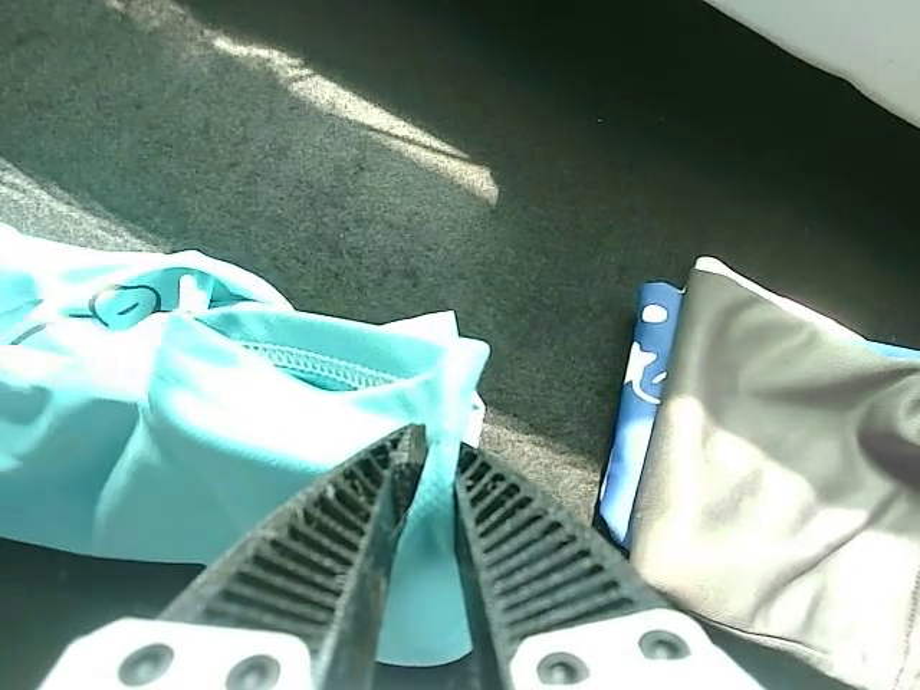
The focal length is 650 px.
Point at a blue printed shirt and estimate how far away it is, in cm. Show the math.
Pixel: (650, 417)
Edge pixels: (618, 410), (654, 417)
Span in the image = √((654 − 618)² + (417 − 410)²) = 37 px
True span ≈ 1.7 cm
Distance from the camera = focal length × true span ÷ span in the image = 650 × 1.7 ÷ 37 = 29.9 cm
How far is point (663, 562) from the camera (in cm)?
25.9
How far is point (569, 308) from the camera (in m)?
0.35
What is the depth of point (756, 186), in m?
0.39
